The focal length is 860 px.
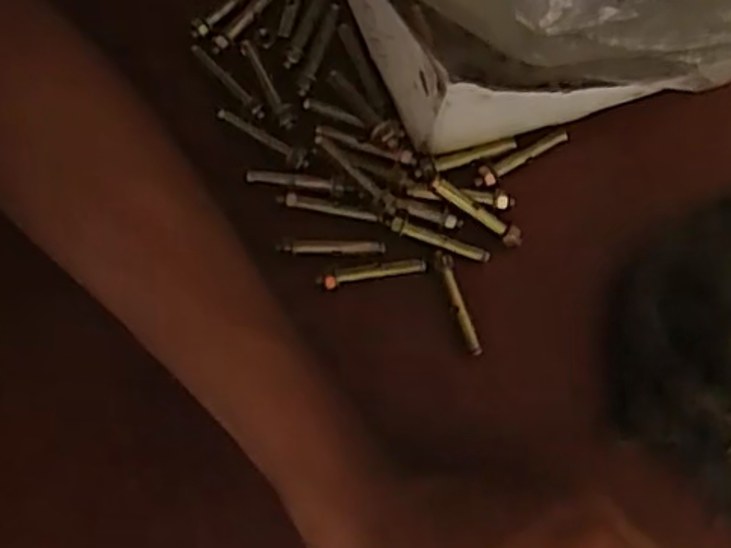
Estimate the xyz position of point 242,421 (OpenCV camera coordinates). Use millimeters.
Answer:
(-45, 54, 317)

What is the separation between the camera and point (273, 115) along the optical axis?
381 mm

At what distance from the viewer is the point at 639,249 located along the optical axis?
37.8cm

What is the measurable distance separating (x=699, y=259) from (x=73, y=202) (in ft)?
0.824

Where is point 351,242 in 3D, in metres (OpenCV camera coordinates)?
(-0.006, -0.013, 0.373)

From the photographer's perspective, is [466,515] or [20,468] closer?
[466,515]

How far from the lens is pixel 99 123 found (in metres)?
0.330

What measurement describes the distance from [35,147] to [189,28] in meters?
0.103

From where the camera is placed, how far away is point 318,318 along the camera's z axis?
0.368m

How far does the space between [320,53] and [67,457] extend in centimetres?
20.9

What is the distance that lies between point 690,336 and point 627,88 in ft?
0.332

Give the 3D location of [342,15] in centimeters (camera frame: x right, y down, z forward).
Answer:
(-1.0, -11.7, 39.0)

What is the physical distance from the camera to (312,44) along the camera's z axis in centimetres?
38.4

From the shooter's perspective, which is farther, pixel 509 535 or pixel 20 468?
pixel 20 468

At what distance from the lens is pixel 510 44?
1.003 ft

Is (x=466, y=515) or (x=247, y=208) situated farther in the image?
(x=247, y=208)

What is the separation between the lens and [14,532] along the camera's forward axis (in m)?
0.364

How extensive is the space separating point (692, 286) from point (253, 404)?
18.5cm

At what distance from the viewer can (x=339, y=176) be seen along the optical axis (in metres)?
0.375

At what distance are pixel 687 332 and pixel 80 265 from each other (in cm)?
23.9

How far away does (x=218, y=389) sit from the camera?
319 mm
